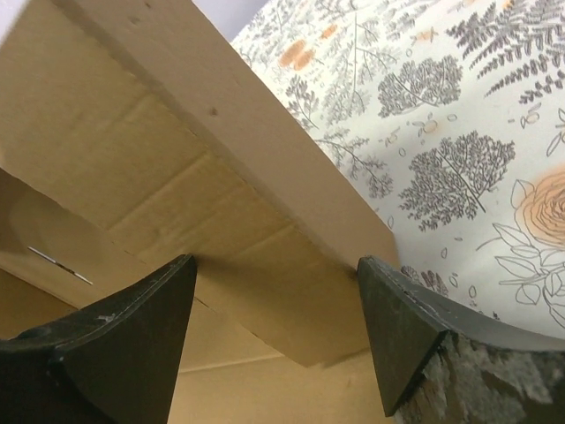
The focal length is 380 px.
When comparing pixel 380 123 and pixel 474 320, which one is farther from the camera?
pixel 380 123

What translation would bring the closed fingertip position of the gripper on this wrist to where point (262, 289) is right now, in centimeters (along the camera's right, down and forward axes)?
(-0.6, 1.2, 1.0)

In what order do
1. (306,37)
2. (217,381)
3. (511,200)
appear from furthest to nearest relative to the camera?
(306,37)
(217,381)
(511,200)

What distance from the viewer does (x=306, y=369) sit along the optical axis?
0.211 metres

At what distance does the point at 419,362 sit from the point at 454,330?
0.015m

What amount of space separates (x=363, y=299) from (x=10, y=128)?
13.1cm

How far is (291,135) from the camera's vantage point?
0.552 ft

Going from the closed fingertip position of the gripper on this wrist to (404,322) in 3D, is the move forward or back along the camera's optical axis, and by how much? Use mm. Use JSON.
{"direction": "back", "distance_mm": 55}

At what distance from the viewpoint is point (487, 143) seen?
0.676 feet

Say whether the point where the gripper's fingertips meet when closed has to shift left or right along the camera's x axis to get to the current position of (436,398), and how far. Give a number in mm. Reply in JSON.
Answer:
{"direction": "right", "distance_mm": 33}

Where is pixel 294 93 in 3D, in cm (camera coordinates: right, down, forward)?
(1.2, -12.2, 39.3)

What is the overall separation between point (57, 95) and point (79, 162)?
2.3cm

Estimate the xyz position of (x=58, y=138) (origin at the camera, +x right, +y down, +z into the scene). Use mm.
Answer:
(-70, -23, 118)

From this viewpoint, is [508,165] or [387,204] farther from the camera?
[387,204]

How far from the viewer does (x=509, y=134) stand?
0.654 feet

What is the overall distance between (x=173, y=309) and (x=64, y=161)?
60 mm

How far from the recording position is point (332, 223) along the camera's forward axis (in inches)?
6.13

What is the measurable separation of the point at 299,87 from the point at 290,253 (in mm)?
289

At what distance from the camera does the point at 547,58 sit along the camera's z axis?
8.17 inches

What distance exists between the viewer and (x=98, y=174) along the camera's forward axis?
126mm

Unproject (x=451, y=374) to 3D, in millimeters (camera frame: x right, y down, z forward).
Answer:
(31, 30, 69)

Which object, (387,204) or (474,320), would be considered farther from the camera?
(387,204)

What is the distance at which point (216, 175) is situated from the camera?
12.1 cm

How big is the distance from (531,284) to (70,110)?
181 mm

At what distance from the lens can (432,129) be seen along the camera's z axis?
9.39 inches

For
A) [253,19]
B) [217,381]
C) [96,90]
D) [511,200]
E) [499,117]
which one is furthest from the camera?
[253,19]

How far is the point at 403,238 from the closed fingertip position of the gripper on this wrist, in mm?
94
